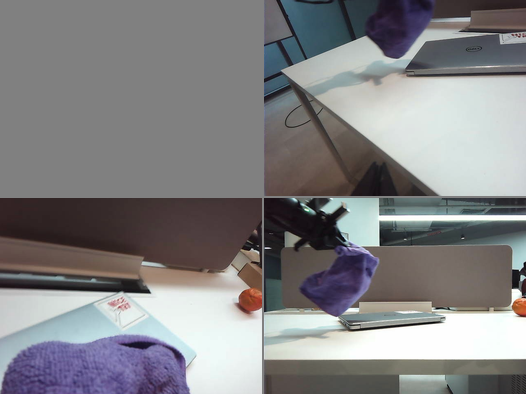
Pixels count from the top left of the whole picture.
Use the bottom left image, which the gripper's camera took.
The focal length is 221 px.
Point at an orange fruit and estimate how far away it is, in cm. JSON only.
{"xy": [252, 299], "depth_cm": 70.7}
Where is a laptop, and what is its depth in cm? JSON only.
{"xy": [76, 329], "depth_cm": 39.1}
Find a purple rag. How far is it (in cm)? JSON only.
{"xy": [96, 386], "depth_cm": 9.0}
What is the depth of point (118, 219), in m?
0.545
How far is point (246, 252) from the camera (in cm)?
102.4
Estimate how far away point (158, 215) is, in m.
0.578
